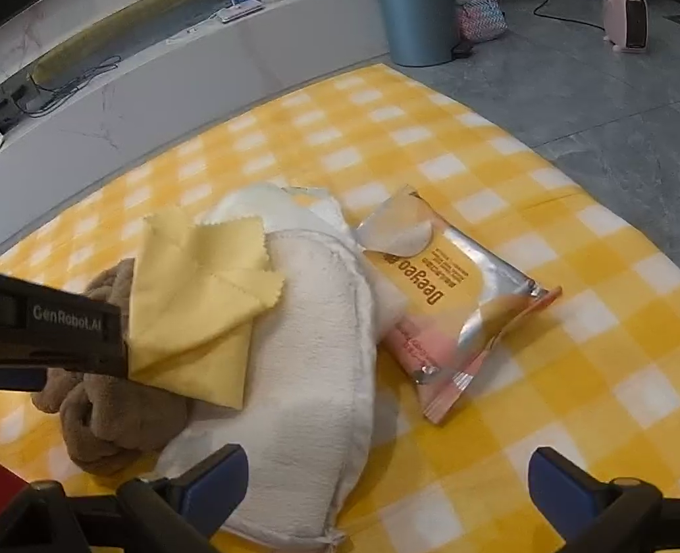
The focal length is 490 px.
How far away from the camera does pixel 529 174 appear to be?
31.8 cm

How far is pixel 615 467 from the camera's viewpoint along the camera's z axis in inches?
6.84

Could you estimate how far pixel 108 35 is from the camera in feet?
4.802

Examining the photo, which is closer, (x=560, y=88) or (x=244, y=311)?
(x=244, y=311)

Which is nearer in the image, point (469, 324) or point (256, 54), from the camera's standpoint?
point (469, 324)

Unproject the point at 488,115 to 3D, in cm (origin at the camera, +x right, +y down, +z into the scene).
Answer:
(35.9, -41.0, 115.1)

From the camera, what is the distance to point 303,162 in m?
0.394

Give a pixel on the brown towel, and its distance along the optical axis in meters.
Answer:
(115,419), 0.208 meters

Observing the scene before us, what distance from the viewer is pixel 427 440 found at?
0.207m

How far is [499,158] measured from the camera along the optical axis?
337mm

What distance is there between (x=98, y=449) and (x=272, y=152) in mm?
290

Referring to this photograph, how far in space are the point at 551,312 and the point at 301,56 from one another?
4.915 feet

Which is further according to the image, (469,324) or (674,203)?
(674,203)

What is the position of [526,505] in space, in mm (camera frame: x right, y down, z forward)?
(75, 92, 174)

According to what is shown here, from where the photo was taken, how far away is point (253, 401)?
21.7 centimetres

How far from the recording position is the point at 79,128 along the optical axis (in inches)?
54.88

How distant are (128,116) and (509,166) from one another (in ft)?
4.735

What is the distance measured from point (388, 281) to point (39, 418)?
9.94 inches

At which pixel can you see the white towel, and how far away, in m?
[306,366], 0.211 m
